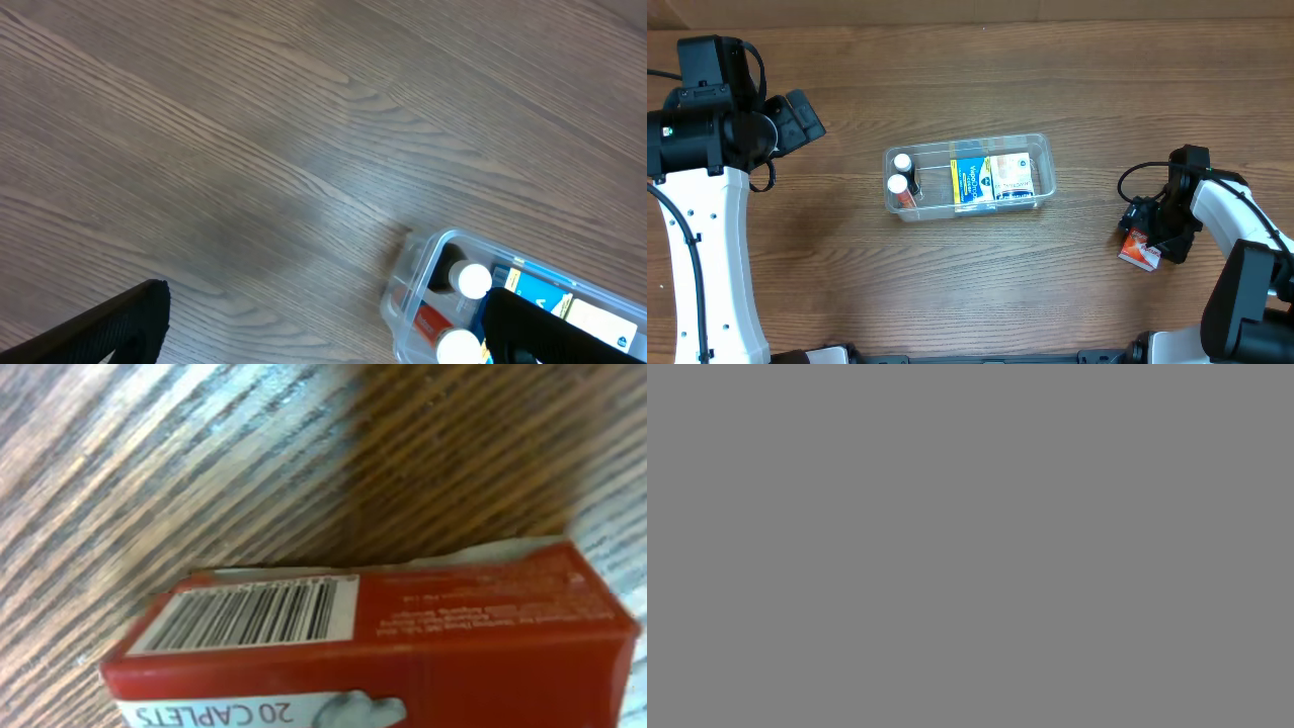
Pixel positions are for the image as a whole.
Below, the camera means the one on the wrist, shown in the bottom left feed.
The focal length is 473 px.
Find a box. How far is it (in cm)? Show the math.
Location: (378, 676)
Edges: (108, 686), (626, 686)
Span in the image = 626 - 108 = 518 px
Actual span ≈ 6.8 cm
Distance from the camera = focal length * actual span / span in the image = 473 * 6.8 / 518 = 6.2 cm
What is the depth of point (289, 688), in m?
0.061
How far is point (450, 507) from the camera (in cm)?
8.1
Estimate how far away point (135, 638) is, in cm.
6.7
